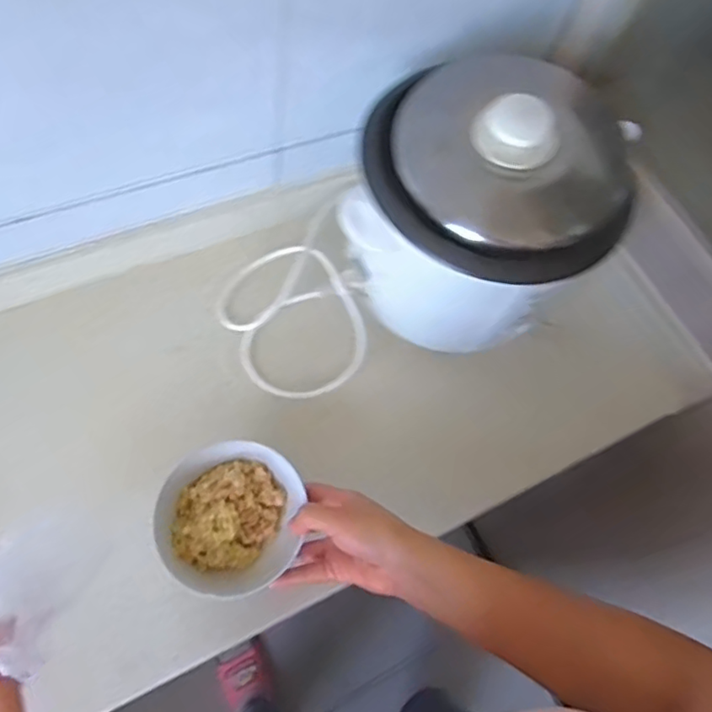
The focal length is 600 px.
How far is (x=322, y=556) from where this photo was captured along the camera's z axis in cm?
51.9

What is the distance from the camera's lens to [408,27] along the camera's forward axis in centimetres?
57.7

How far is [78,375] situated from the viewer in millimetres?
674

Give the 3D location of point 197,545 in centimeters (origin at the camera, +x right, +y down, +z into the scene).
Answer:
(-13.3, 15.6, 50.2)

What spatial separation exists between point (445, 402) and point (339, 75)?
42.6 centimetres

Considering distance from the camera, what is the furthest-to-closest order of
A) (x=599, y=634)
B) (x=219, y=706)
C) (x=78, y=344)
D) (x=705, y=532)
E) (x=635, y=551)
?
(x=219, y=706), (x=635, y=551), (x=705, y=532), (x=78, y=344), (x=599, y=634)

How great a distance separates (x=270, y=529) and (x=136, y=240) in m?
0.33

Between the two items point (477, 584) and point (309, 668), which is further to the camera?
point (309, 668)

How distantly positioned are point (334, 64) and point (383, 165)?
0.449ft

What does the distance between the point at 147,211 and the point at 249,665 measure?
3.239 ft

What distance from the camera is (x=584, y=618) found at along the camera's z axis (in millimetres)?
418

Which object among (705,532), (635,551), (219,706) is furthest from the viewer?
(219,706)

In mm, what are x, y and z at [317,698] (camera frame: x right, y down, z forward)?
(-80, 676, 1225)

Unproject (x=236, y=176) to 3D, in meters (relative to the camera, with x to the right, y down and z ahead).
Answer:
(-0.127, -0.191, 0.621)

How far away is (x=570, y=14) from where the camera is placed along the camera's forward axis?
2.002ft

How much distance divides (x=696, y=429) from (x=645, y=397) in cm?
7.6

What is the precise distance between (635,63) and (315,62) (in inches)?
14.54

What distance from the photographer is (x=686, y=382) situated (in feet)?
2.25

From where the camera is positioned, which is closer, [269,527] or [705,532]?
[269,527]

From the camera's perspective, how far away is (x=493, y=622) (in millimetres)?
433

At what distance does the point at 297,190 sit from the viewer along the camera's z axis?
25.83 inches

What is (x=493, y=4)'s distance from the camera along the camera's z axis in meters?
0.58

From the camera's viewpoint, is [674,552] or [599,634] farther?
[674,552]
